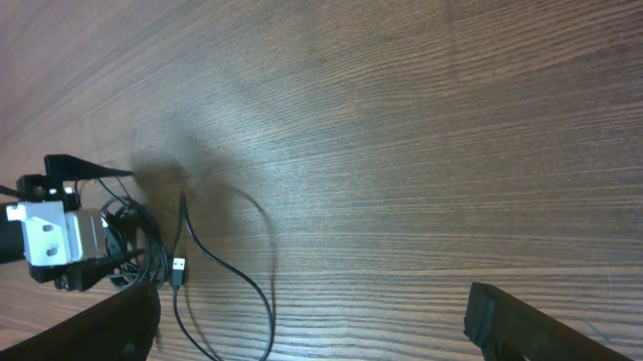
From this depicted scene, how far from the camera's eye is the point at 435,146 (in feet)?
0.74

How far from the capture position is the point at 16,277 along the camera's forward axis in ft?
1.87

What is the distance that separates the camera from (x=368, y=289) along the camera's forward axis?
25.3 centimetres

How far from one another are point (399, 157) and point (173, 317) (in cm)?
31.2

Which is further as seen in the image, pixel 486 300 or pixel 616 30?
pixel 616 30

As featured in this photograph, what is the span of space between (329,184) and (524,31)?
0.17 meters

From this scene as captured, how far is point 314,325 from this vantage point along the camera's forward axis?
0.28 metres

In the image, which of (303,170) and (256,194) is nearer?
(303,170)

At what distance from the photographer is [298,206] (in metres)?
0.28

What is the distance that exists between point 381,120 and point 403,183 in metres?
0.05

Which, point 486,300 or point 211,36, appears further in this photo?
point 211,36

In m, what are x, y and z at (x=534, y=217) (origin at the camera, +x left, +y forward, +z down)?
(-0.133, 0.199, 0.023)

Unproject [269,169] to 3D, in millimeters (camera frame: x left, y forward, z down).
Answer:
(43, 294, -9)

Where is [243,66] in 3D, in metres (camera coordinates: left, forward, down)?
(0.070, 0.304, -0.106)

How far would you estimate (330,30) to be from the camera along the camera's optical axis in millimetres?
260

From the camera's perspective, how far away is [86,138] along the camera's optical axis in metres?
0.44

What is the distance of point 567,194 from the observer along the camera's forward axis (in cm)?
19.0

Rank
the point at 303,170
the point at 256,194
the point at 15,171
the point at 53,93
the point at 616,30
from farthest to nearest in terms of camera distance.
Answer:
the point at 15,171 > the point at 53,93 > the point at 256,194 > the point at 303,170 > the point at 616,30

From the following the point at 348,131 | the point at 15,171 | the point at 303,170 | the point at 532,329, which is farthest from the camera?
the point at 15,171

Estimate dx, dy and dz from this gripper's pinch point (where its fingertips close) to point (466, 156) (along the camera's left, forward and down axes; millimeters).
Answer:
(-99, 121, -50)

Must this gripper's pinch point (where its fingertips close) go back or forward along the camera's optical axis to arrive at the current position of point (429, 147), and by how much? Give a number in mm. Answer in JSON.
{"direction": "forward", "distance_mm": 132}

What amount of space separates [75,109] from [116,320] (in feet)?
1.62

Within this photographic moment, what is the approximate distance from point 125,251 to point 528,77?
0.43 meters

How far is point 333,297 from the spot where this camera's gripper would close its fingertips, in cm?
18.5

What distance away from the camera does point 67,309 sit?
0.49 metres

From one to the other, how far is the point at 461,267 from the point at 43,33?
642 mm

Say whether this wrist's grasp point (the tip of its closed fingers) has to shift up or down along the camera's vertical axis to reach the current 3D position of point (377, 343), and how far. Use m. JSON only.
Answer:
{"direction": "down", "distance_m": 0.092}
